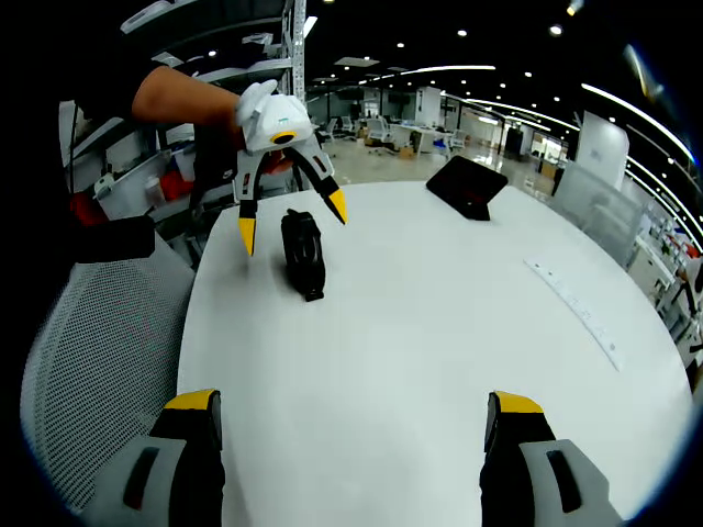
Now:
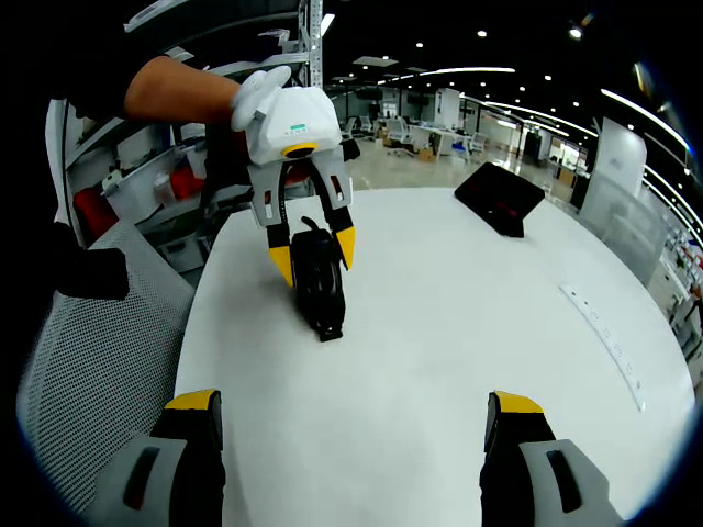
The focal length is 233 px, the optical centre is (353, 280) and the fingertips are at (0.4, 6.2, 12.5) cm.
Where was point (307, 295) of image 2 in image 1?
[294, 265]
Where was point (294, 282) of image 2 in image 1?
[284, 255]
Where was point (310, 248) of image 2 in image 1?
[295, 224]
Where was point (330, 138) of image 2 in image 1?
[307, 128]
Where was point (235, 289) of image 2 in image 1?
[232, 271]
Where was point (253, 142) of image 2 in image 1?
[249, 133]
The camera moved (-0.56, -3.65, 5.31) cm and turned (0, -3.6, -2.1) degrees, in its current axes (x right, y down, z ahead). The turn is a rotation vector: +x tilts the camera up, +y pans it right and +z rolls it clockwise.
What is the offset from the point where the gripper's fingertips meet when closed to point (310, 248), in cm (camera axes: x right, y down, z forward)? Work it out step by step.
Match in image 1: (295, 224)
Lens distortion: too large to triangulate
Depth by eye ≈ 20.7 cm
Right of the camera = (x − centre x) × depth ÷ focal length = (310 − 353) × 20.7 ÷ 233 = -3.8 cm
Down from the camera = (y − centre y) × depth ÷ focal length = (248 − 280) × 20.7 ÷ 233 = -2.8 cm
Offset = (right, down, depth) − fingertips = (-3.8, -2.8, 20.7) − (0.4, 6.2, 12.5) = (-4.2, -9.0, 8.2) cm
Is that point where the fingertips would close? no
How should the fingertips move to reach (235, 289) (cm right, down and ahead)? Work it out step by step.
Match in image 1: (232, 271)
Lens distortion: too large to triangulate
Depth by eye ≈ 29.5 cm
Right of the camera ≈ -16.4 cm
Down from the camera ≈ 1.3 cm
Offset = (right, down, depth) − fingertips = (-16.4, 1.3, 29.5) − (0.4, 6.2, 12.5) = (-16.8, -4.9, 17.0) cm
Is that point where the fingertips would close? no
